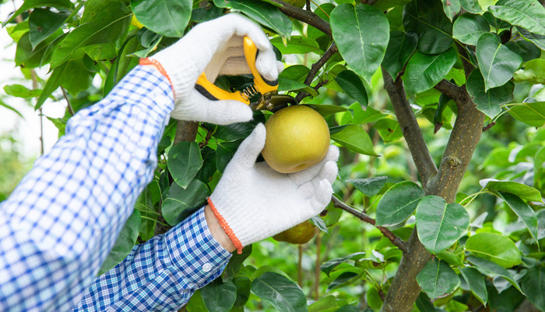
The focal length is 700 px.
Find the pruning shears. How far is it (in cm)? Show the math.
Position in the image: (251, 90)
Opposite edges: (198, 76), (297, 101)
Apparent size = √((297 − 198)² + (101 − 76)²) = 102 px
True size ≈ 13.2 cm
Distance = focal length × true size / apparent size = 700 × 13.2 / 102 = 90.6 cm
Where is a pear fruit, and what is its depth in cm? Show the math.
Position in the image: (295, 139)
Opposite edges: (270, 165), (319, 114)
Apparent size = √((319 − 270)² + (165 − 114)²) = 71 px
True size ≈ 9.6 cm
Distance = focal length × true size / apparent size = 700 × 9.6 / 71 = 94.6 cm
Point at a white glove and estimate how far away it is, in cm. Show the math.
Position in the image: (214, 62)
Opposite edges: (170, 115), (254, 23)
Apparent size = √((254 − 170)² + (115 − 23)²) = 125 px
True size ≈ 15.2 cm
Distance = focal length × true size / apparent size = 700 × 15.2 / 125 = 85.1 cm
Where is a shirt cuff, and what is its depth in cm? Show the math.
Position in the image: (196, 250)
Opposite edges: (183, 221), (211, 281)
Apparent size = √((211 − 183)² + (281 − 221)²) = 66 px
True size ≈ 9.2 cm
Distance = focal length × true size / apparent size = 700 × 9.2 / 66 = 97.6 cm
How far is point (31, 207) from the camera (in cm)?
74.4
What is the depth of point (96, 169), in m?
0.781
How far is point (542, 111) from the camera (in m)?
1.099
